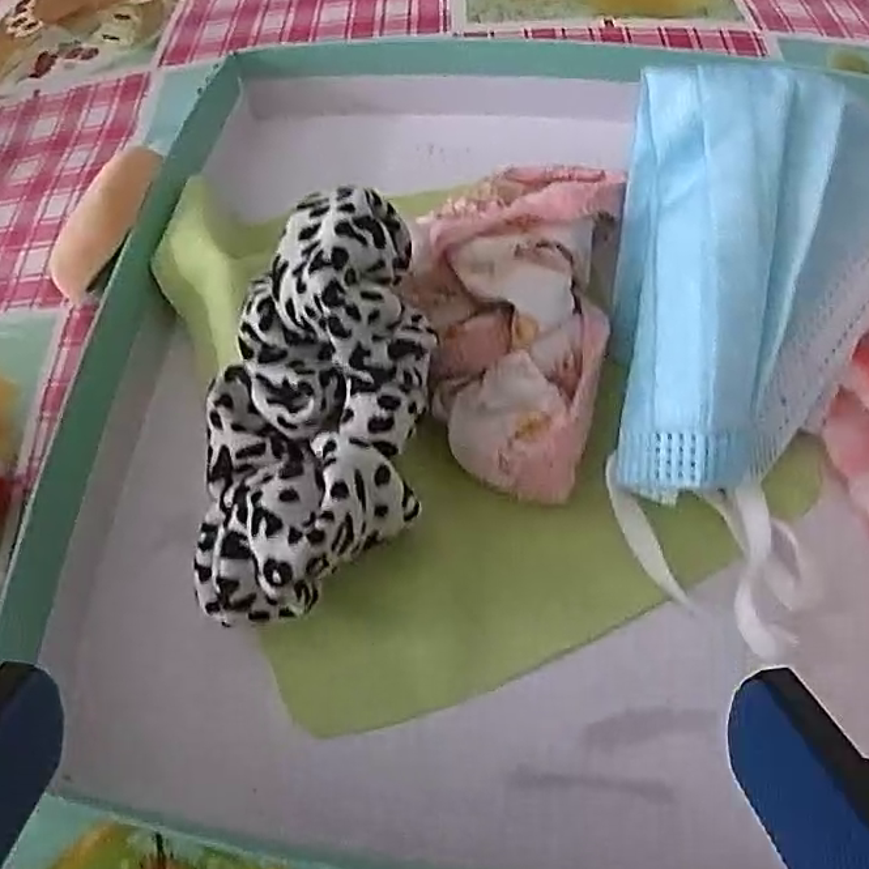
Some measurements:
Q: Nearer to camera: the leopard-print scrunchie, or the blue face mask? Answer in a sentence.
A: The closer one is the blue face mask.
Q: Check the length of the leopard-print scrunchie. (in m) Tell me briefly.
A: Roughly 0.084 meters.
